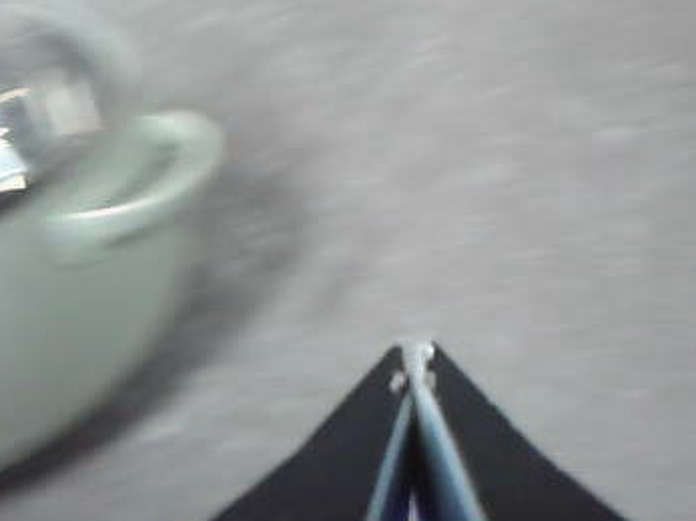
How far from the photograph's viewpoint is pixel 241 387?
1.414 feet

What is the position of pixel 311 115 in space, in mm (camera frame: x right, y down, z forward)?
(-24, -96, 590)

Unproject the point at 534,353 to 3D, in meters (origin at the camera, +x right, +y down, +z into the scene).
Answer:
(0.089, 0.045, 0.431)

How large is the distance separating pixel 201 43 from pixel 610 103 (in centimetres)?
30.0

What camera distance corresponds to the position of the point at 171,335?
459 millimetres

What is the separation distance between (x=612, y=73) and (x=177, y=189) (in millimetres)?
367

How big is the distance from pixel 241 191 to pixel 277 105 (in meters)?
0.091

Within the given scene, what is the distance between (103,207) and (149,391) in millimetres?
117

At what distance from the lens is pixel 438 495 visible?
0.344 ft

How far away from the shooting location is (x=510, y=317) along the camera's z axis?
0.448m

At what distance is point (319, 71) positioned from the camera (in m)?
0.629

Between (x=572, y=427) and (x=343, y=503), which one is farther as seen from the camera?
(x=572, y=427)

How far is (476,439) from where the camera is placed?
10.0 cm

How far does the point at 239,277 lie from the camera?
484 mm

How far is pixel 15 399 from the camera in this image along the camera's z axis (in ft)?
1.189

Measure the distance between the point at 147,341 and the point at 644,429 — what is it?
22.2cm

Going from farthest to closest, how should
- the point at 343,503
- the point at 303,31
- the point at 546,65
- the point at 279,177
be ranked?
the point at 303,31 > the point at 546,65 > the point at 279,177 > the point at 343,503

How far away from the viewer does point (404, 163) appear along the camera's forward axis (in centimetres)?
54.7

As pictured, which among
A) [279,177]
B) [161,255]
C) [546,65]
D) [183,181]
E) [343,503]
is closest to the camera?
[343,503]

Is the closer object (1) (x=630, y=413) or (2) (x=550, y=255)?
(1) (x=630, y=413)

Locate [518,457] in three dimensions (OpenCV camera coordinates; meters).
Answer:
(0.018, 0.021, 0.095)

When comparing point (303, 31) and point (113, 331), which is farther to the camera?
point (303, 31)

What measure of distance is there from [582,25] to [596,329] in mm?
302
